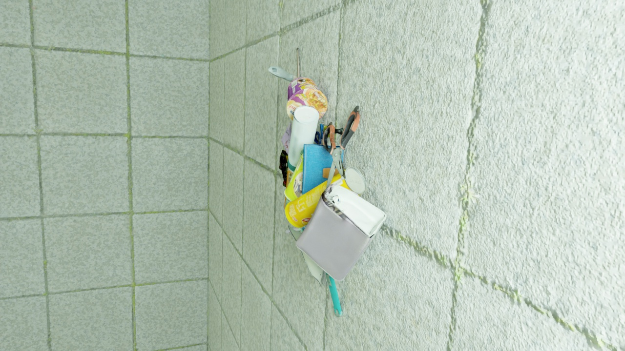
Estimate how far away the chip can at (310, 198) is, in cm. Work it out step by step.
Edges: (286, 218), (363, 175)
Physical size across the line of sight ≈ 20.9 cm
Size in the image = √((363 - 286)² + (218 - 175)²) = 88 px
Focal length ≈ 450 px
Depth = focal length · physical size / size in the image = 450 · 20.9 / 88 = 106.9 cm
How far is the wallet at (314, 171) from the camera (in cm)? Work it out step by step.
Edges: (305, 144), (304, 193)
Physical size across the line of sight ≈ 12.5 cm
Size in the image = √((305 - 304)² + (193 - 144)²) = 49 px
Depth = focal length · physical size / size in the image = 450 · 12.5 / 49 = 114.8 cm
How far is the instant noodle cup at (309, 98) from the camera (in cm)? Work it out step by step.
Edges: (292, 80), (292, 119)
Physical size across the line of sight ≈ 10.7 cm
Size in the image = 119 - 80 = 39 px
Depth = focal length · physical size / size in the image = 450 · 10.7 / 39 = 123.5 cm
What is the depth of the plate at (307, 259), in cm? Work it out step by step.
Edges: (291, 225), (321, 284)
Physical size across the line of sight ≈ 18.3 cm
Size in the image = √((321 - 291)² + (284 - 225)²) = 66 px
Depth = focal length · physical size / size in the image = 450 · 18.3 / 66 = 124.8 cm
